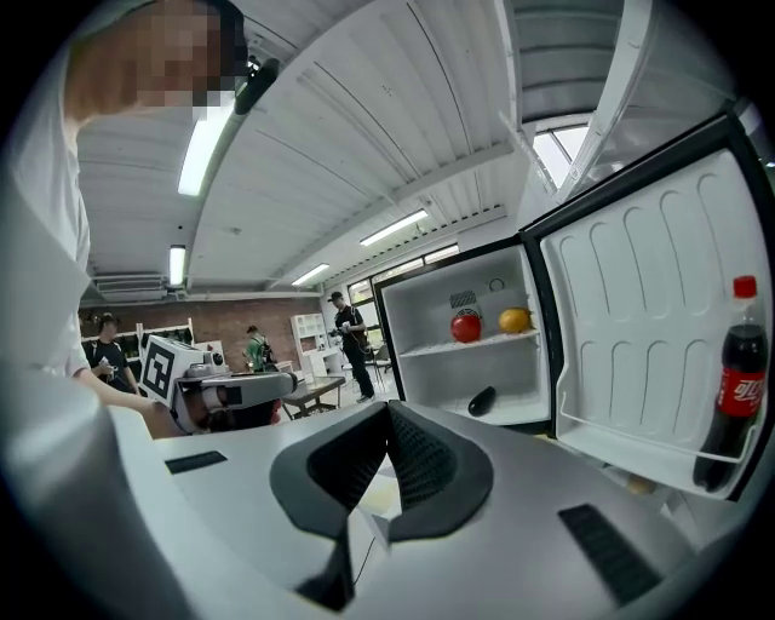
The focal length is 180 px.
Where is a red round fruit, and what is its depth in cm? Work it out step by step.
Location: (466, 323)
Edge pixels: (466, 313), (466, 343)
Apparent size = 343 - 313 = 30 px
Real size ~ 7.6 cm
Distance = focal length * real size / apparent size = 180 * 7.6 / 30 = 45.6 cm
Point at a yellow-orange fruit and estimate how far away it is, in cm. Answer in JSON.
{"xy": [515, 319], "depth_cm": 37.4}
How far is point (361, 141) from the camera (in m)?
1.406
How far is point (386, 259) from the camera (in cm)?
416.5
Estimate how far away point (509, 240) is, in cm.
34.8
